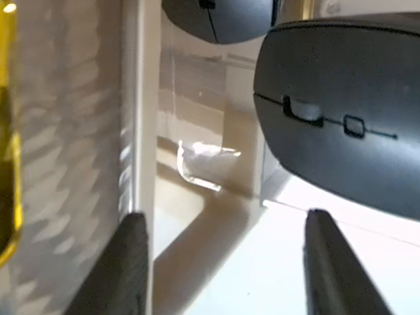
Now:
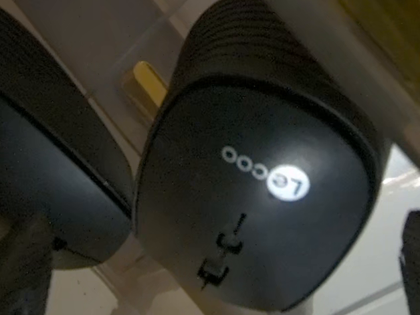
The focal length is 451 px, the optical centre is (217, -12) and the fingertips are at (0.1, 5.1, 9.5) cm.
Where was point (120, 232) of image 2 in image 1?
[252, 34]
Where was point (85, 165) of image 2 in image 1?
out of view
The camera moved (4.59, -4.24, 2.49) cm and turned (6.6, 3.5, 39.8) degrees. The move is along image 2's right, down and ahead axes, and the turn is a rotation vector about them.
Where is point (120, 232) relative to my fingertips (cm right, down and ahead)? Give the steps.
Match in image 1: (252, 34)
Lens distortion: small, but non-square pixels can throw off triangulation
Depth ≈ 14.1 cm
Right of the camera ≈ -3.0 cm
Down from the camera ≈ 7.1 cm
Offset = (right, down, depth) − fingertips = (-3.0, 7.1, 14.1) − (0.1, 5.1, 9.5) = (-3.1, 2.0, 4.6) cm
Between the fingers? no
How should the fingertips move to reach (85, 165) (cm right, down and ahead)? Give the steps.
Match in image 1: out of view, so can't triangulate
Depth ≈ 13.1 cm
Right of the camera ≈ -3.8 cm
Down from the camera ≈ 4.8 cm
Offset = (right, down, depth) − fingertips = (-3.8, 4.8, 13.1) − (0.1, 5.1, 9.5) = (-3.9, -0.3, 3.6) cm
Between the fingers? no
